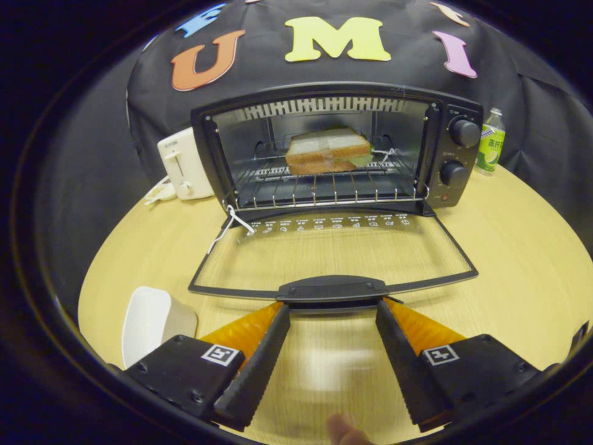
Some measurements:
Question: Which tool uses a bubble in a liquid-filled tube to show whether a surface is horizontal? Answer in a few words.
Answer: A spirit level

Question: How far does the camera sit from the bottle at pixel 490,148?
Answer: 245 millimetres

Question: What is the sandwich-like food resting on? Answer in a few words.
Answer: The wire rack inside the oven

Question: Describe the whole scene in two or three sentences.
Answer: A wide-angle view shows a light wooden table with an open appliance holding food, with a few other items around it. Colourful letters are fixed to a dark cloth backdrop behind the table. A gripper with black and orange fingers reaches in from the bottom of the view.

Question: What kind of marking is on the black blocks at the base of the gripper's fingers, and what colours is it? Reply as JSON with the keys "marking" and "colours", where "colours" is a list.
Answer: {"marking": "square fiducial tag", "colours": ["black", "white"]}

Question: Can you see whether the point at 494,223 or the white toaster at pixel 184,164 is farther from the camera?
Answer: The white toaster at pixel 184,164

